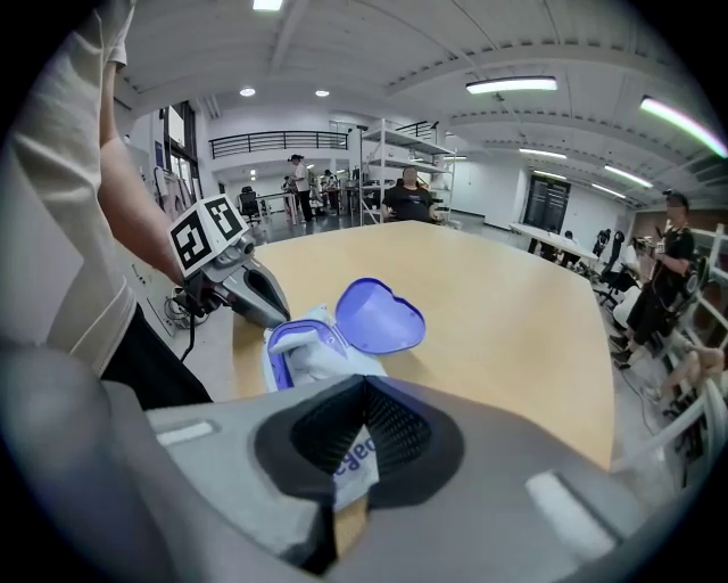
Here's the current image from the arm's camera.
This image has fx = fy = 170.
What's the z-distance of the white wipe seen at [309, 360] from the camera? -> 14.7 centimetres.
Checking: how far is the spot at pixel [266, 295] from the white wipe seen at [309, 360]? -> 15.6 centimetres.
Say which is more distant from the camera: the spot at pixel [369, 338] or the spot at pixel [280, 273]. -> The spot at pixel [280, 273].
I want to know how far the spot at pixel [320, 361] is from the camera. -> 14.5 centimetres.
